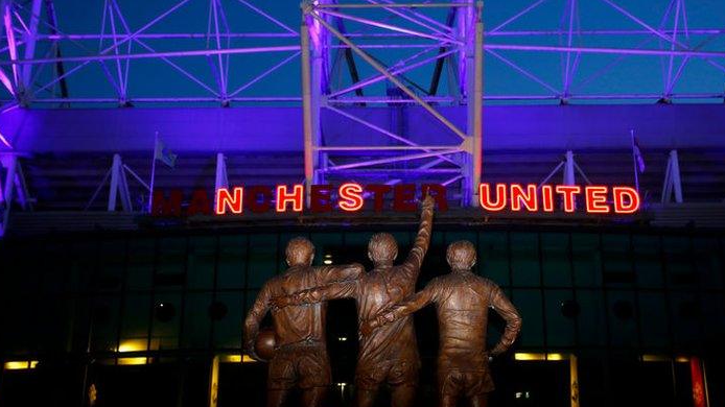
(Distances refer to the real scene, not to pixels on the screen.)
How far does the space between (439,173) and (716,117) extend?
11.5 metres

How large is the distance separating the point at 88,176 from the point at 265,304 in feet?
74.4

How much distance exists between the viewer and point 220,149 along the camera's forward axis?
34665 millimetres

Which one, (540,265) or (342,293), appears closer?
(342,293)

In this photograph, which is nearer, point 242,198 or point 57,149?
point 242,198

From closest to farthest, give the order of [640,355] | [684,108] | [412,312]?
[412,312] < [640,355] < [684,108]

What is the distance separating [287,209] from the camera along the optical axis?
28.2 m

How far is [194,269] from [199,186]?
32.5ft

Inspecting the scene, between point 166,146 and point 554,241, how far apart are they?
1664 centimetres

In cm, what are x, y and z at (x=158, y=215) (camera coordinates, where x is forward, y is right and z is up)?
(2822, -672, -40)

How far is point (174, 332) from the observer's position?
1047 inches

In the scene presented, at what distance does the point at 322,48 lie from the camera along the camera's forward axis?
108 feet

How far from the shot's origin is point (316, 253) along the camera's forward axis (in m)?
26.9

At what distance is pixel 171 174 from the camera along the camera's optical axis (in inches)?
1424

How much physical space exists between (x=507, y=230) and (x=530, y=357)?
4.04 metres

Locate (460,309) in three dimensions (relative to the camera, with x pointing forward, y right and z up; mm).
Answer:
(15560, 1799, -1953)

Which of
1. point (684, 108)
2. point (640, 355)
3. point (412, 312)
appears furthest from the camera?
point (684, 108)

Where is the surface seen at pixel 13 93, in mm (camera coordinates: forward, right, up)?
(35513, -14369, 4536)

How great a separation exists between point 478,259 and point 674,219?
928 centimetres

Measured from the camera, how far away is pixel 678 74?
34.8 metres

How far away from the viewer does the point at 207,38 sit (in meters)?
34.3

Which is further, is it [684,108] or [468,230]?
[684,108]

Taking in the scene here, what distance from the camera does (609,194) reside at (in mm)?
28154
